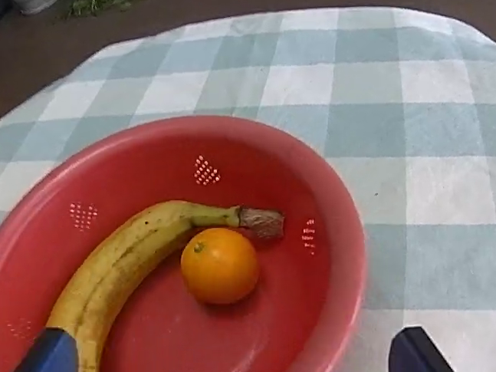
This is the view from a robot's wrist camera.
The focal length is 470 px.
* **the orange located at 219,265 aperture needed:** 39 millimetres
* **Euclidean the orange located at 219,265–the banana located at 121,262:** 56 millimetres
